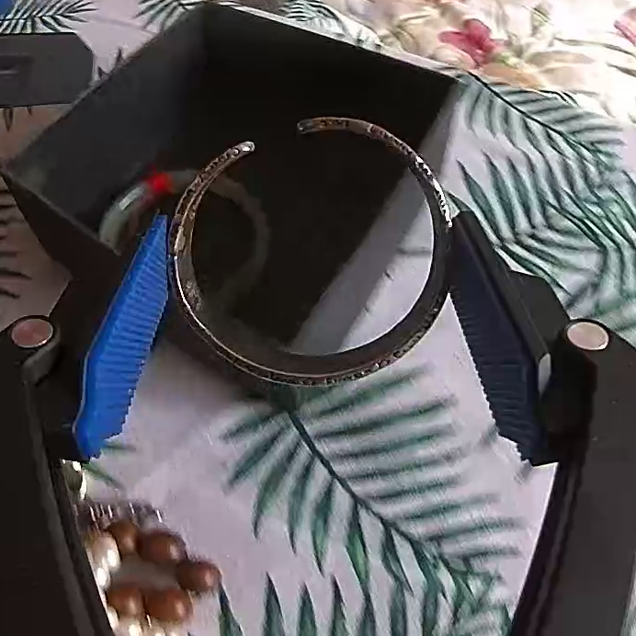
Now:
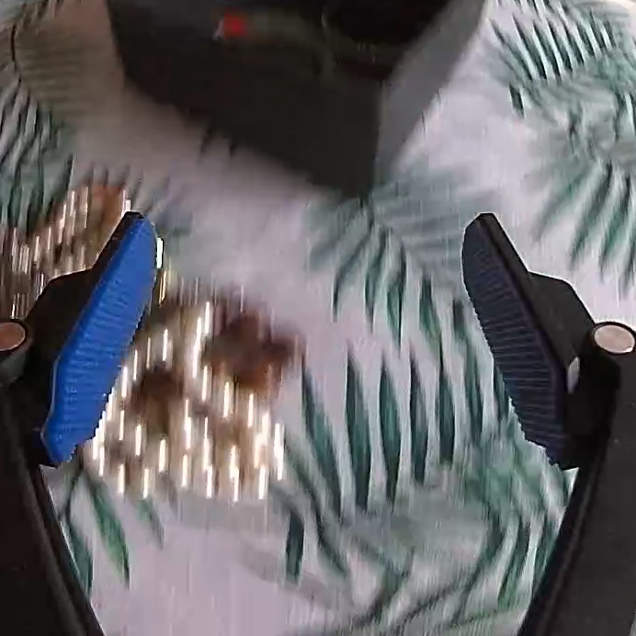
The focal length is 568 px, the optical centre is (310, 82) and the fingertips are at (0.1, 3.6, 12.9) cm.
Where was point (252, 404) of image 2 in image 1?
[163, 631]
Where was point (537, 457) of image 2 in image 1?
out of view
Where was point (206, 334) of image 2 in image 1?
[113, 566]
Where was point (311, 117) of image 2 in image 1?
[234, 325]
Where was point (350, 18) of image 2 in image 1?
[291, 175]
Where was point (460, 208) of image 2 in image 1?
[403, 425]
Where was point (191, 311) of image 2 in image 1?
[102, 534]
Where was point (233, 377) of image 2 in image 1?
[143, 611]
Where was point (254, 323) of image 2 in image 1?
[169, 542]
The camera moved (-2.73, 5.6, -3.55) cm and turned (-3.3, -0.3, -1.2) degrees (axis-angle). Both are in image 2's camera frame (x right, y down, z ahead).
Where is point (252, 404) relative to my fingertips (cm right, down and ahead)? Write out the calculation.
In image 1: (163, 631)
Lens distortion: too large to triangulate
Depth by eye ~ 14.3 cm
Right of the camera ~ -1.7 cm
Down from the camera ~ 9.2 cm
From the fingertips = (right, down, depth) - fingertips = (-1.7, 9.2, 14.3) - (0.1, 3.6, 12.9) = (-1.8, 5.6, 1.4) cm
Between the fingers? no
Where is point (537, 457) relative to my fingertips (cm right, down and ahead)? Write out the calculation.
In image 1: out of view, so can't triangulate
Depth by eye ~ 13.5 cm
Right of the camera ~ 6.9 cm
Down from the camera ~ 11.5 cm
From the fingertips = (right, down, depth) - fingertips = (6.9, 11.5, 13.5) - (0.1, 3.6, 12.9) = (6.8, 7.9, 0.6) cm
Between the fingers? no
